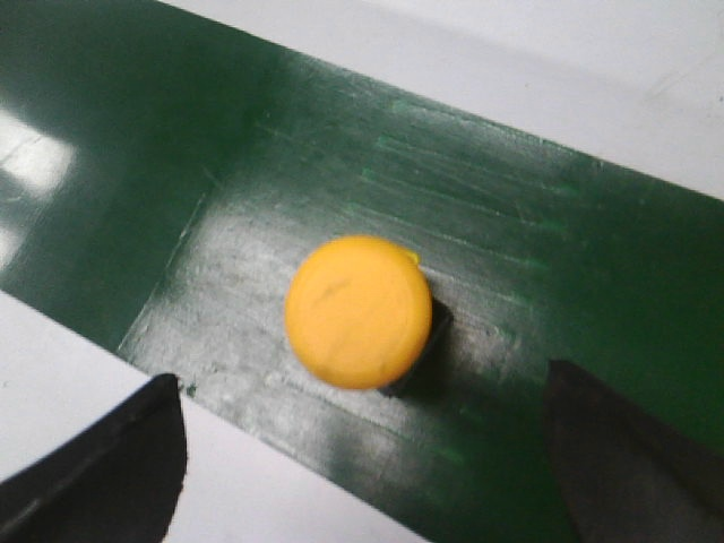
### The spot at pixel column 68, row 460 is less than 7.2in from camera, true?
Yes.

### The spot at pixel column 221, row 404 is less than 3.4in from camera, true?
No.

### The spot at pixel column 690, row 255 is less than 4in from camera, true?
No.

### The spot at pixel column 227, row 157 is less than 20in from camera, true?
Yes.

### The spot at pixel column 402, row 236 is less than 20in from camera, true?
Yes.

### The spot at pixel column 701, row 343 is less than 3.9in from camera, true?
No.

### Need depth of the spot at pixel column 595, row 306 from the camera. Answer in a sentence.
Relative to the camera, the spot at pixel column 595, row 306 sits at a depth of 7.7in.

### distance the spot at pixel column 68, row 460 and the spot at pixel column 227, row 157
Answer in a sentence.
The distance of the spot at pixel column 68, row 460 from the spot at pixel column 227, row 157 is about 6.8in.

